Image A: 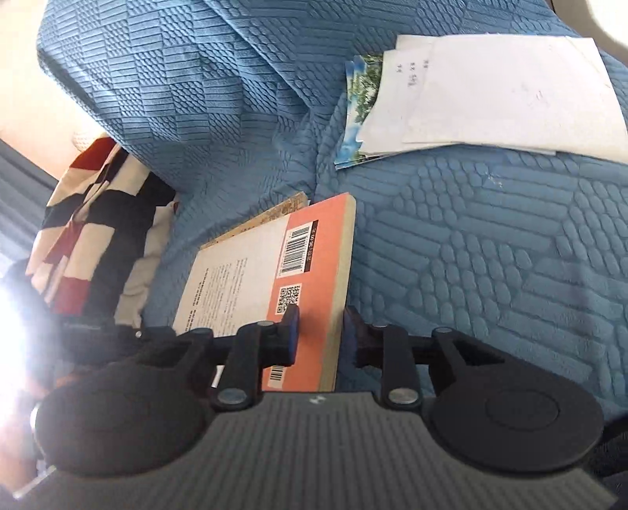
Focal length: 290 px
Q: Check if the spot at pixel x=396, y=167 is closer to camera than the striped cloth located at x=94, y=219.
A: Yes
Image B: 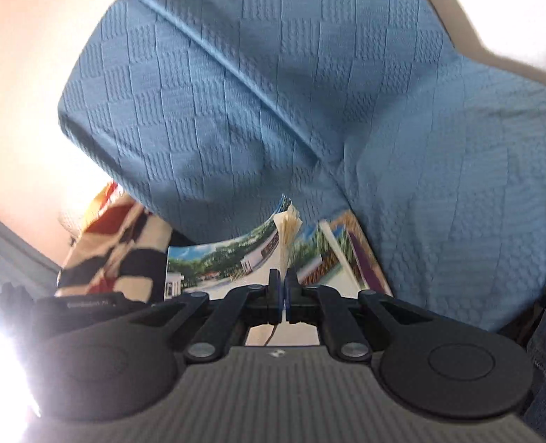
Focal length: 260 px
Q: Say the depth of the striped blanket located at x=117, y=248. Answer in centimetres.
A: About 55.9cm
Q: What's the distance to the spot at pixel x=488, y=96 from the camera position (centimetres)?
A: About 26.2cm
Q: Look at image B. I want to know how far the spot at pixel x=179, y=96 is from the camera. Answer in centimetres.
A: About 41.1cm
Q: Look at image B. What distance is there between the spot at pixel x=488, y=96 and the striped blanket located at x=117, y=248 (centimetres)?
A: About 82.1cm
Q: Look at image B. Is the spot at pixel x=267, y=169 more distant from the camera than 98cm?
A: No
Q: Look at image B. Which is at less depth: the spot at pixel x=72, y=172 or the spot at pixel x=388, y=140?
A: The spot at pixel x=388, y=140
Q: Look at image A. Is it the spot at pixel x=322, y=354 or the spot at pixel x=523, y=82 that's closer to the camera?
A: The spot at pixel x=322, y=354
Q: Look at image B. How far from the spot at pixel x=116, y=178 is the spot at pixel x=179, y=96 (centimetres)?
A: About 25.3cm
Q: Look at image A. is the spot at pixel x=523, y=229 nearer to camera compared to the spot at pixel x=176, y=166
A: Yes
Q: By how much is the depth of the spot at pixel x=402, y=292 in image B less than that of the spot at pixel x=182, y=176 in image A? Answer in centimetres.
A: 27.9cm
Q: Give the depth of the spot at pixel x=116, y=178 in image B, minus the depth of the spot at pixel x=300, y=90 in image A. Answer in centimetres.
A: 19.2cm
